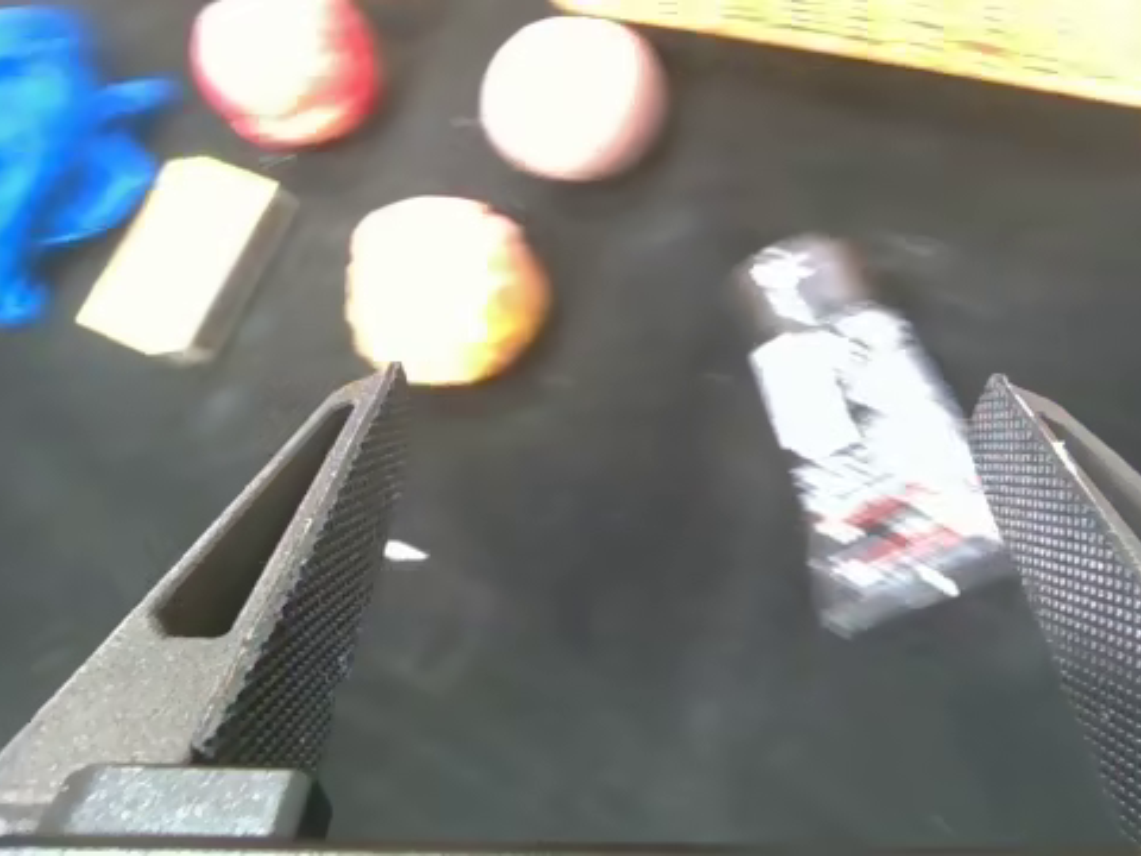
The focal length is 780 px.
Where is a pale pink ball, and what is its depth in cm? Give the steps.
Pixel: (574, 86)
Edge pixels: (481, 98), (664, 98)
Size in the image = 664 - 481 = 183 px
Actual size ≈ 8.1 cm
Distance = focal length × actual size / size in the image = 780 × 8.1 / 183 = 34.5 cm
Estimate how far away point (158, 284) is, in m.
0.393
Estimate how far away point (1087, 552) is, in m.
0.093
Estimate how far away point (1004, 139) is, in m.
0.302
